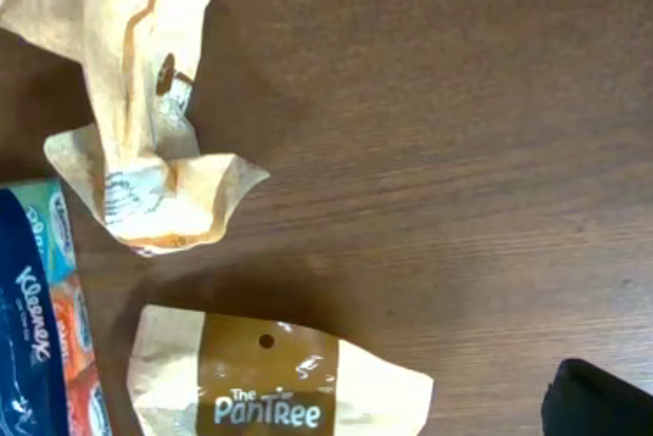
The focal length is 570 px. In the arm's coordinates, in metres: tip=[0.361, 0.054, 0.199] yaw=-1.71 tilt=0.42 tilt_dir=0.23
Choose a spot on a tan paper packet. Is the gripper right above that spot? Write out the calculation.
Tan paper packet: pixel (282, 417)
Spot straight below the gripper: (331, 232)
Gap right in the image ≈ -0.021 m
Gap up in the image ≈ -0.088 m
Image right, in the arm's axes = (cos(yaw), sin(yaw)) = (cos(-1.71), sin(-1.71)) = (-0.139, -0.990)
Image up, in the arm's axes = (-sin(yaw), cos(yaw)) = (0.990, -0.139)
Move = gap right × image right + gap up × image up = -0.021 × (-0.139, -0.990) + (-0.088) × (0.990, -0.139) = (-0.084, 0.033) m
Target = tip + move = (0.361, 0.054) + (-0.084, 0.033) = (0.277, 0.087) m
Distance to move = √((-0.084)² + 0.033²) = 0.090 m
Lined up (within 0.02 m)? 0.090 ≥ 0.02, so no
